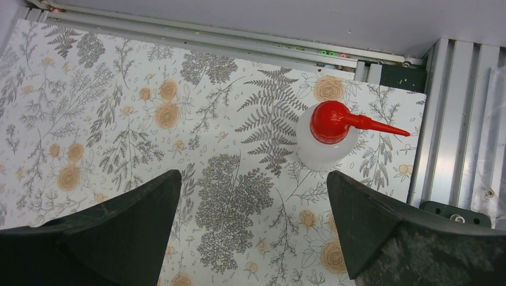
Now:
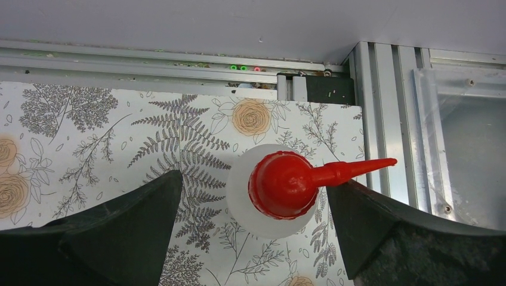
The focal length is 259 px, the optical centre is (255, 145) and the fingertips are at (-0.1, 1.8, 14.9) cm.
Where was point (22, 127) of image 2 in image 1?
[181, 77]
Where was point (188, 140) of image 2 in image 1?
[279, 100]
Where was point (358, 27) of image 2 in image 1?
[439, 25]
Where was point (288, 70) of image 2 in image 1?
[370, 58]
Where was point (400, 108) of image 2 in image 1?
[467, 101]
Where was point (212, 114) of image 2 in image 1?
[300, 84]
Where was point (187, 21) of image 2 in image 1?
[294, 14]
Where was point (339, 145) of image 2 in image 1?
[398, 122]
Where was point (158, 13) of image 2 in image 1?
[274, 7]
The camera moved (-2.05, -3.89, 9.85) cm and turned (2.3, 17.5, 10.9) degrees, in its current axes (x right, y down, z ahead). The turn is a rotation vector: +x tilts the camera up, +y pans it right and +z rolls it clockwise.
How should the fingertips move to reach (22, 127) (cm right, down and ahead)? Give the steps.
In image 1: (181, 77)
Lens distortion: small
With the camera's turn undone = (181, 77) rotated by (-2.3, -17.5, -10.9) degrees = (72, 104)
Shift in x = 72 - 22 = 50 px
Pixels from centre = 72 - 255 = -183 px
Depth = (focal length * move right - pixels from centre * move ahead) / shift = (259 * (-2.05) - (-183) * 9.85) / 50 = (-530.95 - (-1802.55)) / 50 = 1271.6 / 50 = 25.4 cm
Right of the camera ≈ -23.1 cm
Down from the camera ≈ -1.8 cm
Offset = (right, down, depth) - fingertips = (-23.1, -1.8, 25.4) - (-0.1, 1.8, 14.9) = (-23.0, -3.6, 10.5) cm
Would the fingertips close on that exact spot? no
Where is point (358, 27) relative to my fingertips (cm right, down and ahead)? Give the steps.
In image 1: (439, 25)
Lens distortion: small
With the camera's turn undone = (439, 25) rotated by (-2.3, -17.5, -10.9) degrees = (317, 31)
Shift in x = 317 - 358 = -41 px
Pixels from centre = 317 - 255 = 62 px
Depth = (focal length * move right - pixels from centre * move ahead) / shift = (259 * (-2.05) - 62 * 9.85) / (-41) = (-530.95 - 610.7) / (-41) = -1141.65 / (-41) = 27.8 cm
Right of the camera ≈ 11.2 cm
Down from the camera ≈ -12.9 cm
Offset = (right, down, depth) - fingertips = (11.2, -12.9, 27.8) - (-0.1, 1.8, 14.9) = (11.3, -14.7, 12.9) cm
Would the fingertips close on that exact spot? no
